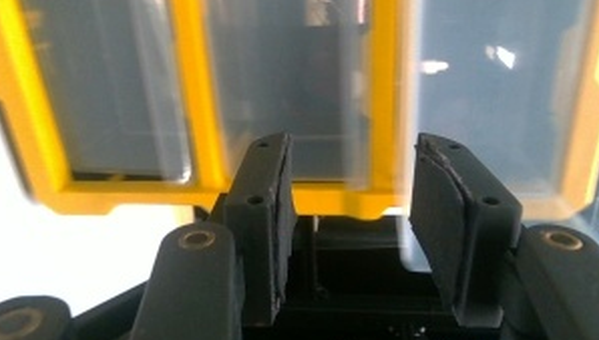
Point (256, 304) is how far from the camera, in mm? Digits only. 83
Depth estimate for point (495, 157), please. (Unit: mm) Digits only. 218
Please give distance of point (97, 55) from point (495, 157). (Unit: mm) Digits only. 212
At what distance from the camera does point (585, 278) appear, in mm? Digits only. 61
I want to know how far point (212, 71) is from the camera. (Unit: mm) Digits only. 222
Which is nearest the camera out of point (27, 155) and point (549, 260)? point (549, 260)
